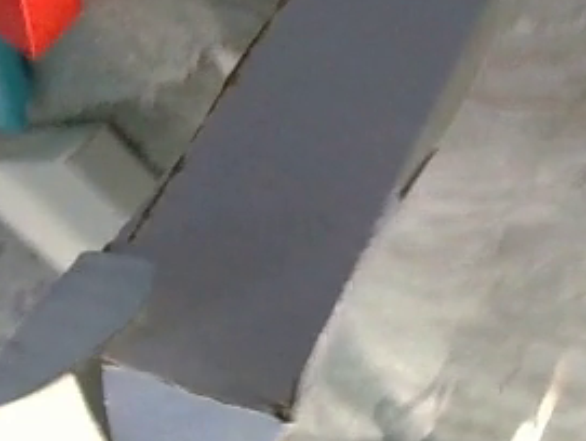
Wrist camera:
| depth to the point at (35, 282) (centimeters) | 83.3 |
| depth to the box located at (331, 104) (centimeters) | 14.0 |
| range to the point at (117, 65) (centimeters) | 39.7 |
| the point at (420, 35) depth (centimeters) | 14.6 |
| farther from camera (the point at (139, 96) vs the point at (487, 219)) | point at (139, 96) |
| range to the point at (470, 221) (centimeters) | 32.4 |
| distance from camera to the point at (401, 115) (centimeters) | 13.9 |
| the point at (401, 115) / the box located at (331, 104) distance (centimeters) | 1.2 |
